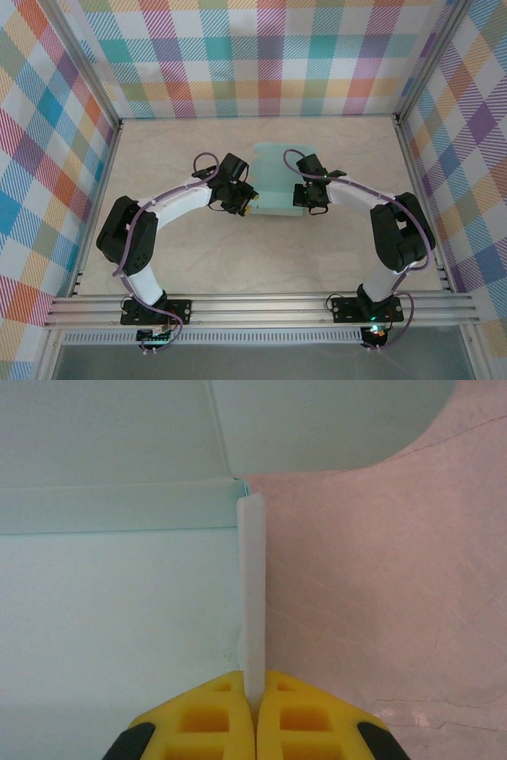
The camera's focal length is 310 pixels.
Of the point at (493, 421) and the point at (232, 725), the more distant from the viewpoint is the point at (493, 421).
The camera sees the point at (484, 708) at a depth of 11.6 cm.
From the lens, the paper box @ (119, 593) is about 12.0 cm away.
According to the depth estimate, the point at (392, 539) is 11.5 cm from the camera.
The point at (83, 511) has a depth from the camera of 11.5 cm.
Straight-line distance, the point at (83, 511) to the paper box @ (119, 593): 3.4 cm.
